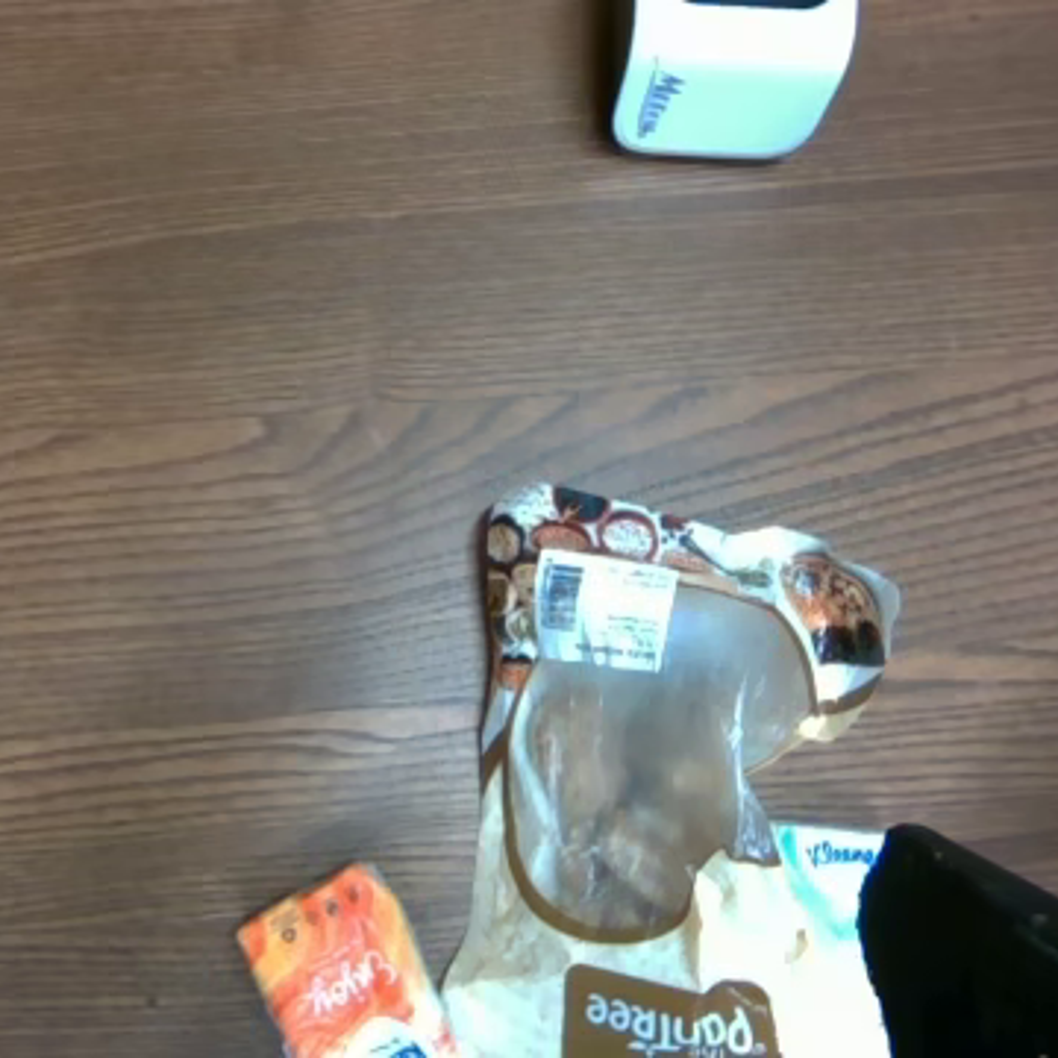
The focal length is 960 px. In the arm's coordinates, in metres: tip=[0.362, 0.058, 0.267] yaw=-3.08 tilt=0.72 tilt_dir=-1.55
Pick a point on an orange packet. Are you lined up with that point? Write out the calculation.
Orange packet: at (327, 944)
Where the gripper would land if lowered straight down: (370, 811)
Error right in the image ≈ -0.014 m
Error up in the image ≈ -0.044 m
Image right, in the arm's axes = (cos(yaw), sin(yaw)) = (cos(-3.08), sin(-3.08)) = (-0.998, -0.062)
Image up, in the arm's axes = (-sin(yaw), cos(yaw)) = (0.062, -0.998)
Move = error right × image right + error up × image up = -0.014 × (-0.998, -0.062) + (-0.044) × (0.062, -0.998) = (0.011, 0.045) m
Target = tip + move = (0.362, 0.058) + (0.011, 0.045) = (0.373, 0.103) m
Distance to move = √(0.011² + 0.045²) = 0.046 m
Lined up (within 0.02 m)? 0.046 ≥ 0.02, so no
